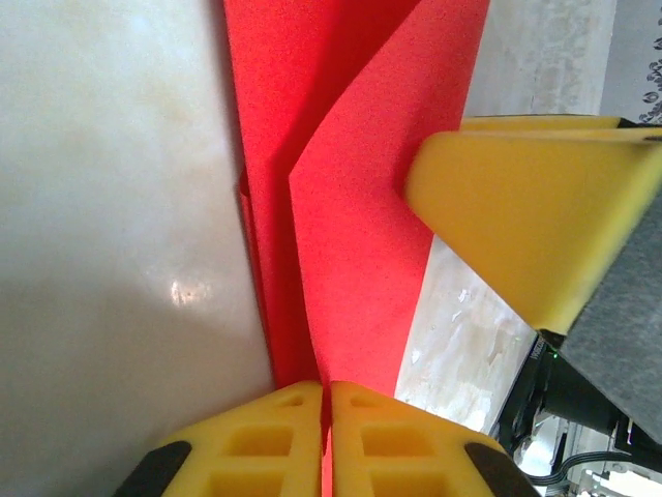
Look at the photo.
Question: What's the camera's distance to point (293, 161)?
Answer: Approximately 78 mm.

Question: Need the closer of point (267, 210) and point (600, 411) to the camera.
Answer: The nearer one is point (267, 210).

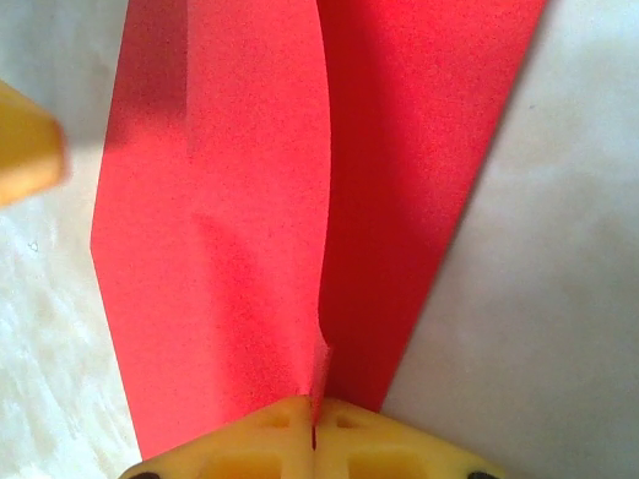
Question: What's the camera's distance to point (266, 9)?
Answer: Approximately 89 mm.

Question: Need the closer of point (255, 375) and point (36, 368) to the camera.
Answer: The nearer one is point (255, 375).

